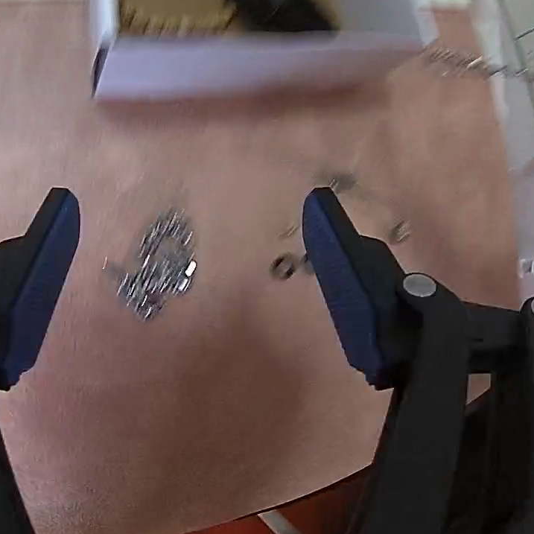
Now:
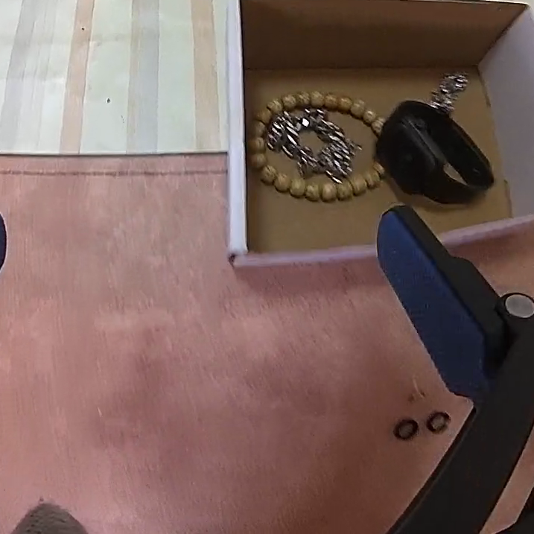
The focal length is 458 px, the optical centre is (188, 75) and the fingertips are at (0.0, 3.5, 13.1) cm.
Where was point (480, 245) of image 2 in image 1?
[328, 90]
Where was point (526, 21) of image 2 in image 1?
out of view
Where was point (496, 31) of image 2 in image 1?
out of view
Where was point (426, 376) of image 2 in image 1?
[293, 212]
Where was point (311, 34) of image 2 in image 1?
out of view
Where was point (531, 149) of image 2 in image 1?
[371, 5]
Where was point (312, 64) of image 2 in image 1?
out of view
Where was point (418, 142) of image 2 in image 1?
out of view
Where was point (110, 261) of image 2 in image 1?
out of view
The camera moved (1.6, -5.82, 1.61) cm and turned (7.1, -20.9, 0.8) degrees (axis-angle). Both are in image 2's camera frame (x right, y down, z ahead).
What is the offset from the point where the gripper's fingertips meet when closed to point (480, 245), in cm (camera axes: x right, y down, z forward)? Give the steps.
In image 1: (328, 90)
Lens distortion: too large to triangulate
Depth ≈ 21.3 cm
Right of the camera ≈ 17.0 cm
Down from the camera ≈ 9.9 cm
Offset = (right, down, depth) - fingertips = (17.0, 9.9, 21.3) - (0.0, 3.5, 13.1) = (17.0, 6.4, 8.2) cm
If I closed now, would that point be between the fingertips? no
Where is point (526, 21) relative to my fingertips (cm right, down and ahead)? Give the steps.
In image 1: out of view, so can't triangulate
Depth ≈ 20.7 cm
Right of the camera ≈ 19.2 cm
Down from the camera ≈ -3.1 cm
Offset = (right, down, depth) - fingertips = (19.2, -3.1, 20.7) - (0.0, 3.5, 13.1) = (19.2, -6.6, 7.6) cm
If I closed now, would that point be between the fingertips? no
